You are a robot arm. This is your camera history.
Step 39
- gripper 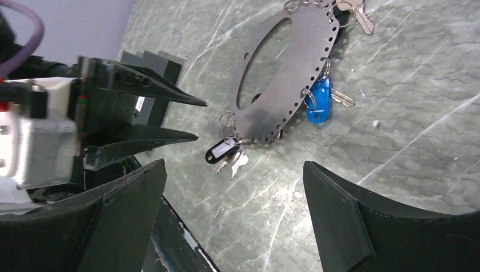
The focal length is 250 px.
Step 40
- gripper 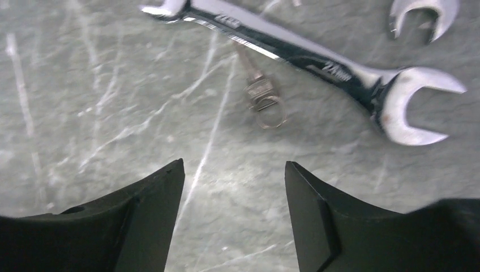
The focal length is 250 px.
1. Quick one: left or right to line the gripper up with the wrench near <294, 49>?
Right.
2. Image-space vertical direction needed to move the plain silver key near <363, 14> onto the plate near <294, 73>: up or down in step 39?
Down.
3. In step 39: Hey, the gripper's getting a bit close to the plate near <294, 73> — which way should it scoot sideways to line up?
Right.
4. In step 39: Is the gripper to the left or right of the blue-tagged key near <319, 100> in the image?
Left.
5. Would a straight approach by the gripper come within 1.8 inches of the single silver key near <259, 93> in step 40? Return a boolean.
True
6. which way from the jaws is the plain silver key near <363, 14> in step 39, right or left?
Right.
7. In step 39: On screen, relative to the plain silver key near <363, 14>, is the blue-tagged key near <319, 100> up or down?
Down.
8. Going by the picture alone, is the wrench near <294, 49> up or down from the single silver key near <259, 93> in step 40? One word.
Up.
